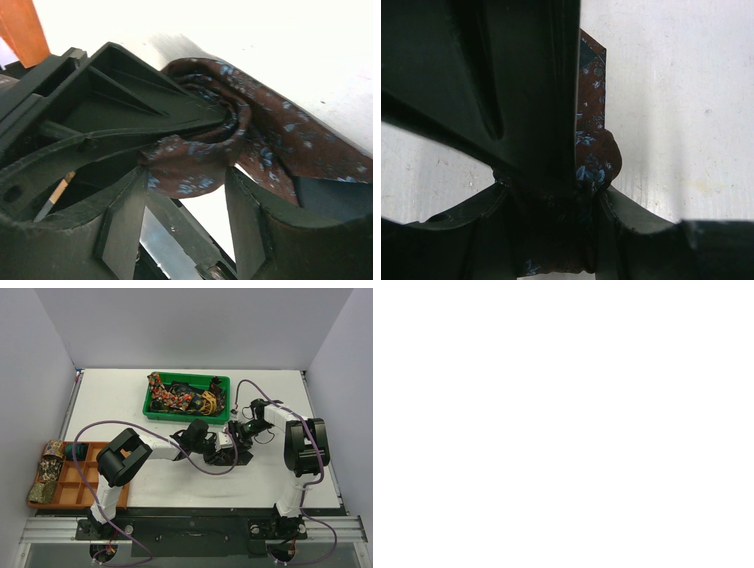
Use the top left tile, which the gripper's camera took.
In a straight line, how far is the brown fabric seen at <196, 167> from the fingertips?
My estimate: 0.5 inches.
